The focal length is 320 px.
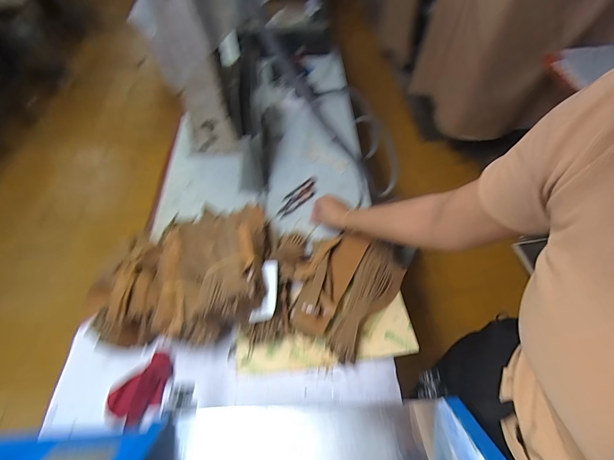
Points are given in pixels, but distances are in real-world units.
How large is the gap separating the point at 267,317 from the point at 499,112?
73.32 inches

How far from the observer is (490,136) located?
181.5cm

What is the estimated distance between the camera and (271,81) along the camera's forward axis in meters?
1.075

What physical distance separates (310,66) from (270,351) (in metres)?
0.961

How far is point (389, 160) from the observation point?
1951mm

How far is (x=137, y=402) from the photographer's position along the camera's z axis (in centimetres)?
51.8

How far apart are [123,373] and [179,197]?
39.3cm

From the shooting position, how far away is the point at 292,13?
1056 millimetres

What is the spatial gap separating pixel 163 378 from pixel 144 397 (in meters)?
0.038

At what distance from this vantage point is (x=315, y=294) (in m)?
0.553

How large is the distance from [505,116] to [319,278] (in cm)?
176.8

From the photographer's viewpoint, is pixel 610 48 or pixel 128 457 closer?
pixel 128 457

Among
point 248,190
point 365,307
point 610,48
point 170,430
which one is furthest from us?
point 610,48

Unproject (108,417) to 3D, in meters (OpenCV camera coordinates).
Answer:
(-0.309, 0.293, 0.503)

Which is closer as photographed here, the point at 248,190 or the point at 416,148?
the point at 248,190

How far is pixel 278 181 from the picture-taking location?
0.786 meters

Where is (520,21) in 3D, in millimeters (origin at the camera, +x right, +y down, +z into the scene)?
(1029, -1005, 1555)

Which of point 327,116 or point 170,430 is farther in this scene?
point 327,116

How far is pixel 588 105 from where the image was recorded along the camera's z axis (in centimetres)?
22.1

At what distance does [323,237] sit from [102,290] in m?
0.431

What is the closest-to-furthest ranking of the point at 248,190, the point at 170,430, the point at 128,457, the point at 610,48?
the point at 128,457 < the point at 170,430 < the point at 248,190 < the point at 610,48

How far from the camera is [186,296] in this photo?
0.551m

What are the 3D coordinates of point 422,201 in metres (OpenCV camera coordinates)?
(0.165, -0.041, 0.462)
